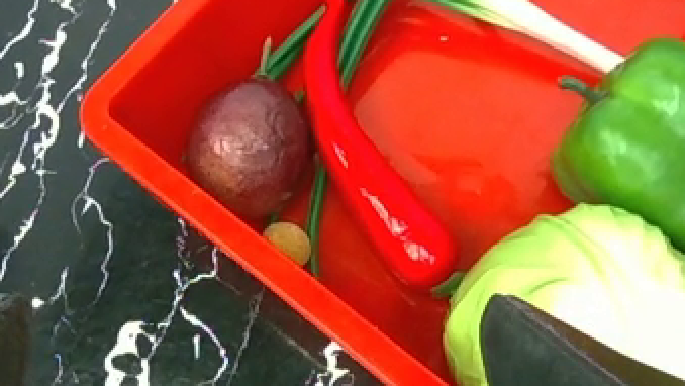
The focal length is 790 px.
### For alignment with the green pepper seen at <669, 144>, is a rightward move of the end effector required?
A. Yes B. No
A. Yes

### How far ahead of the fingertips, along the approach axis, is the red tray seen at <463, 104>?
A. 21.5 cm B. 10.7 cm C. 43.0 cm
A. 21.5 cm

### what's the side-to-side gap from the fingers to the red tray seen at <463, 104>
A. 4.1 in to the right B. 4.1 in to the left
A. 4.1 in to the right

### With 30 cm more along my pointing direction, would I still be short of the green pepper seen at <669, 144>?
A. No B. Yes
A. No

